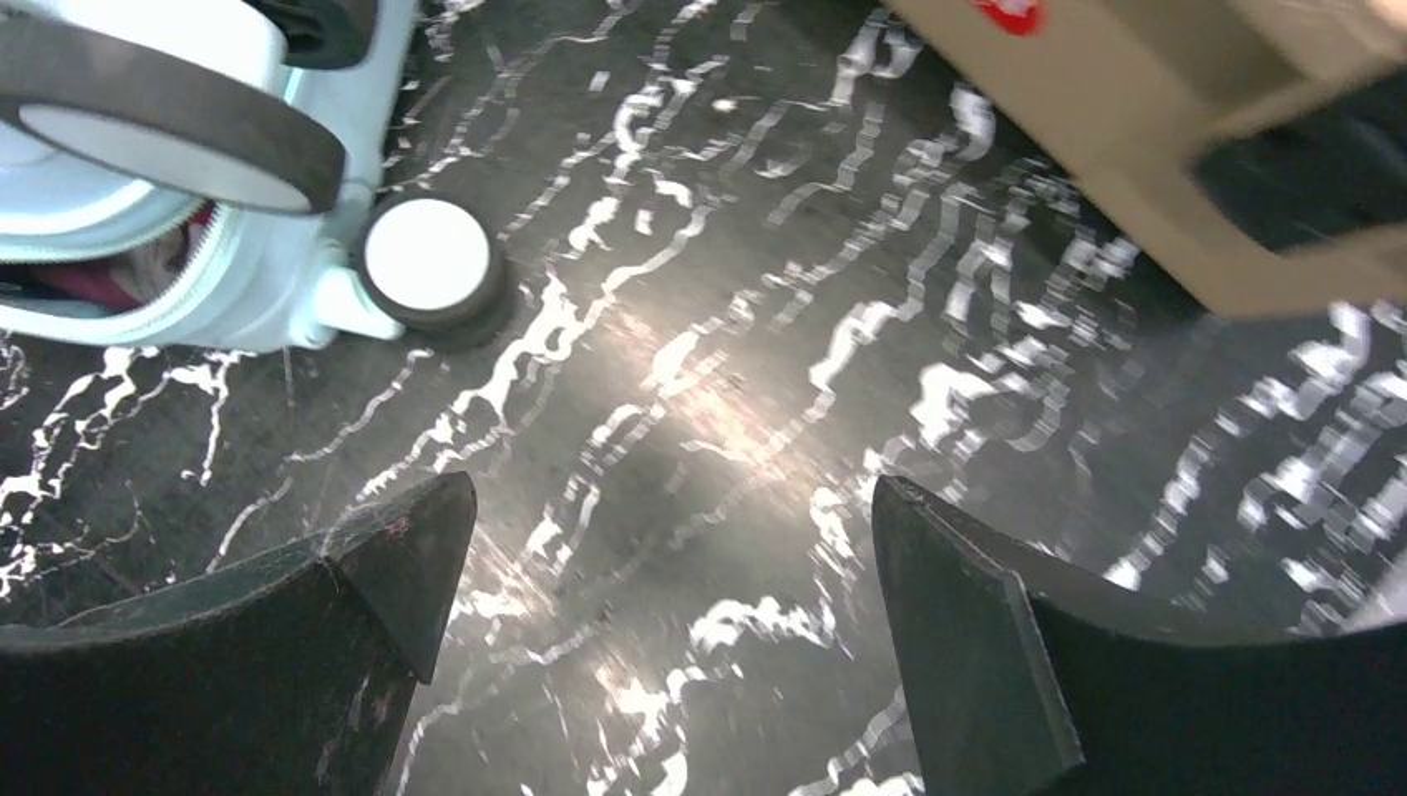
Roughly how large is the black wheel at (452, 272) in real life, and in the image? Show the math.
True size: about 6.4 cm
Edge pixels: (364, 235), (511, 297)
Size in the image = sqrt((511 - 364)^2 + (297 - 235)^2) = 160 px
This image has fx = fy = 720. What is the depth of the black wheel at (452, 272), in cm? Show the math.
Depth = focal length * true size / size in the image = 720 * 6.4 / 160 = 28.8 cm
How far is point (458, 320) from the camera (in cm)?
28.3
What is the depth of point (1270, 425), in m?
0.36
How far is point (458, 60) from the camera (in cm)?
32.9
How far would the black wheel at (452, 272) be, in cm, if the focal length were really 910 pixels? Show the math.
Depth = focal length * true size / size in the image = 910 * 6.4 / 160 = 36.4 cm
